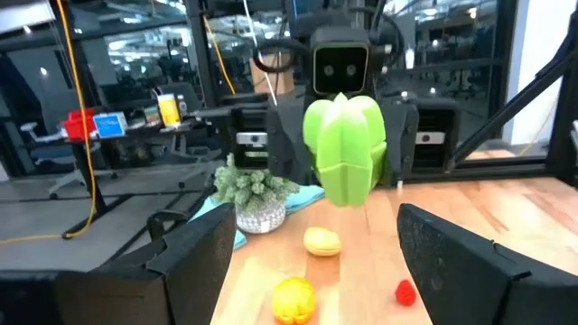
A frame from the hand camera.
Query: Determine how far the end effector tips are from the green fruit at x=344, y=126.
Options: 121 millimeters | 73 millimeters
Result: 73 millimeters
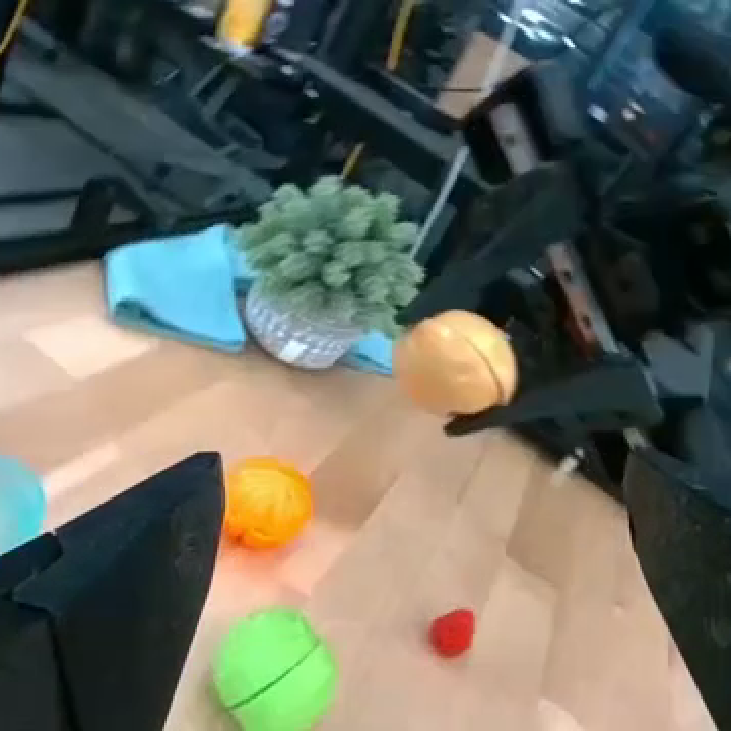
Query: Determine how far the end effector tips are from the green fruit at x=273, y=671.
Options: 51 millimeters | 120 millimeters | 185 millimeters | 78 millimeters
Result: 185 millimeters
